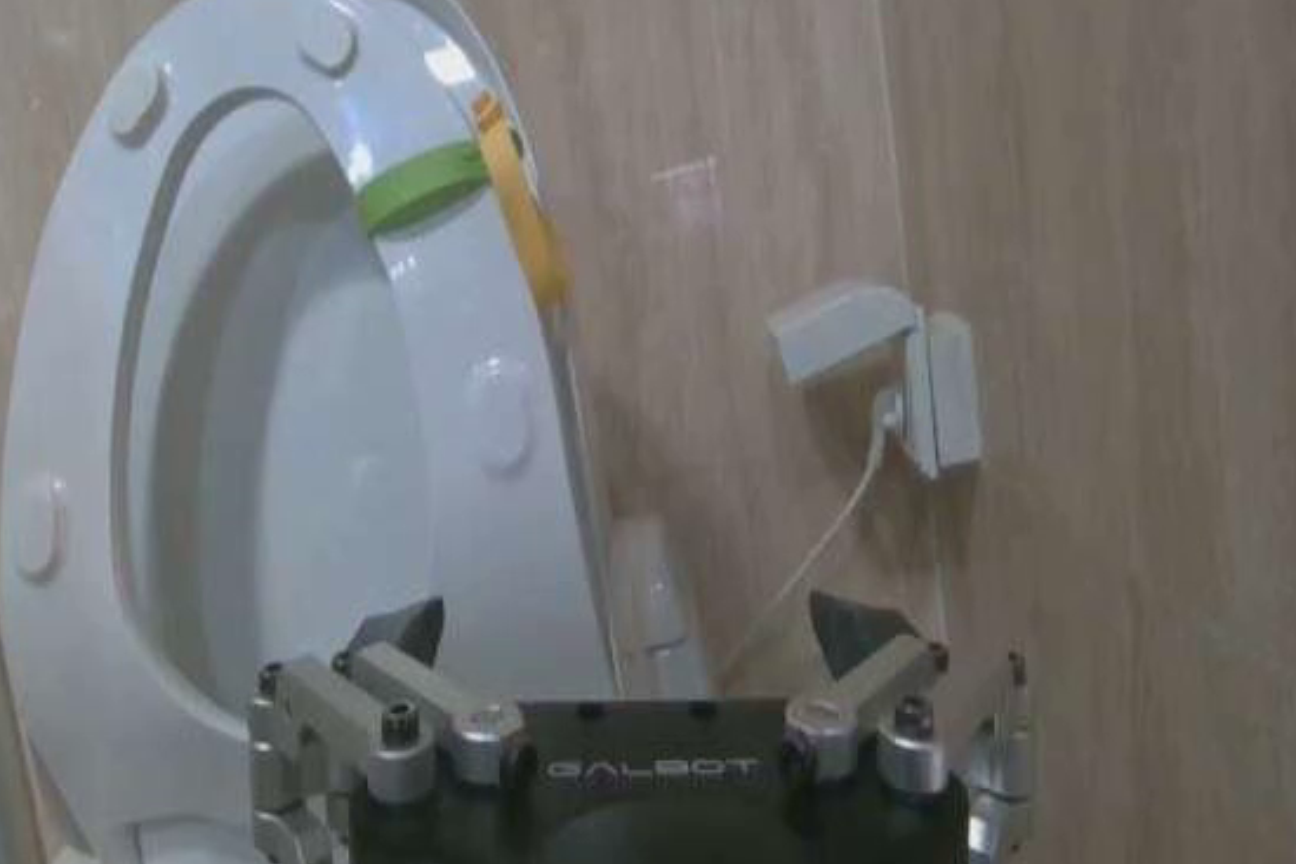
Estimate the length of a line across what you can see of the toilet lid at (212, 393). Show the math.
Physical size ≈ 34.2 cm
Endpoints: (9, 428), (543, 337)
Size in pixels = sqrt((543 - 9)^2 + (428 - 337)^2) = 542 px
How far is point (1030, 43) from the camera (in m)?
0.495
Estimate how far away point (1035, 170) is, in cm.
50.8
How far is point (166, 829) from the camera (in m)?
0.512
